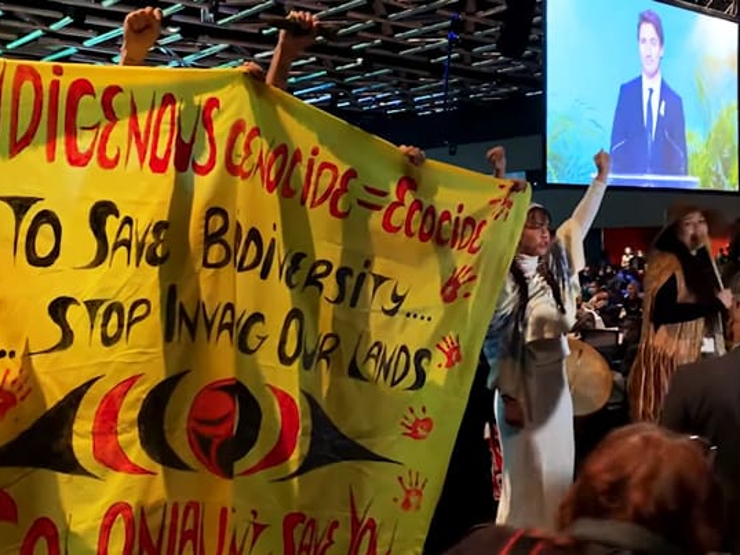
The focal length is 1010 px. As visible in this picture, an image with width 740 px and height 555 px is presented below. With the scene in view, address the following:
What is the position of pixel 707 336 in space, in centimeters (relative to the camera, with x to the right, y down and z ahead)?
(159, 28, 470)

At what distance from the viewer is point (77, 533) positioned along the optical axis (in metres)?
2.27

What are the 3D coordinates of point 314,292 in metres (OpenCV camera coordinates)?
(-0.15, 0.04, 2.70)

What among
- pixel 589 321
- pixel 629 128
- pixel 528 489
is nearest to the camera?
pixel 528 489

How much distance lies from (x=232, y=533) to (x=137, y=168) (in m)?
0.91

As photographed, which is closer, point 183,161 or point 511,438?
point 183,161

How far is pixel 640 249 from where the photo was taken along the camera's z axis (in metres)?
18.1

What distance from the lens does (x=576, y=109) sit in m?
4.62

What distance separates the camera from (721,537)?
61.8 inches

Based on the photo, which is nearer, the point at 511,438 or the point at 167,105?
the point at 167,105

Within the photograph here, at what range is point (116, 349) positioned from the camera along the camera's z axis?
92.7 inches

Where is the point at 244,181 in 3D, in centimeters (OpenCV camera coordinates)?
(-31, -24, 255)

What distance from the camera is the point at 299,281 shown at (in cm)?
266

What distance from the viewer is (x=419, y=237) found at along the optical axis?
3.00 meters

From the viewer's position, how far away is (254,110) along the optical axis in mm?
2582

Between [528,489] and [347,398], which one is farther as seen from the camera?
[528,489]

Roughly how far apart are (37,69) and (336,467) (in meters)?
1.24

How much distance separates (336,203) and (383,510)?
854 millimetres

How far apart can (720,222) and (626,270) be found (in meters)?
5.67

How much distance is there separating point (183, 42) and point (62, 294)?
10.6 metres

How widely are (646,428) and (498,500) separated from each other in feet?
9.93

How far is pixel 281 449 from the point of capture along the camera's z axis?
259cm

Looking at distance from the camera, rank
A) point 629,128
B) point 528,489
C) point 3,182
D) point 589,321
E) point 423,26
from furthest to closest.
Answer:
1. point 423,26
2. point 589,321
3. point 629,128
4. point 528,489
5. point 3,182
